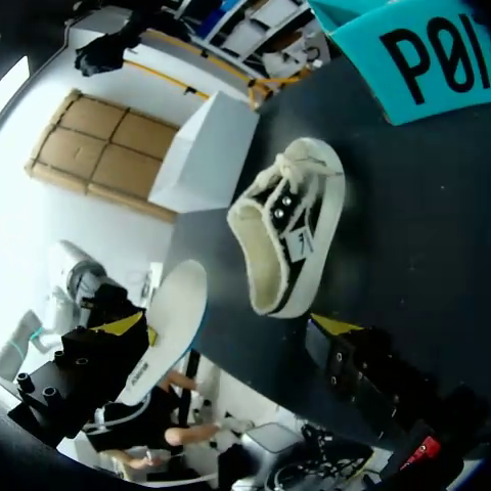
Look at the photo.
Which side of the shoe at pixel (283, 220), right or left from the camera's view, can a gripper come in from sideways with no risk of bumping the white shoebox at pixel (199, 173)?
right
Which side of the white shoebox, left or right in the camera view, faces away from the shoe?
left
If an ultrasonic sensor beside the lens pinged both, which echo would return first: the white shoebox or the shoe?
the shoe
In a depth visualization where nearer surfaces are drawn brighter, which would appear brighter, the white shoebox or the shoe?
the shoe
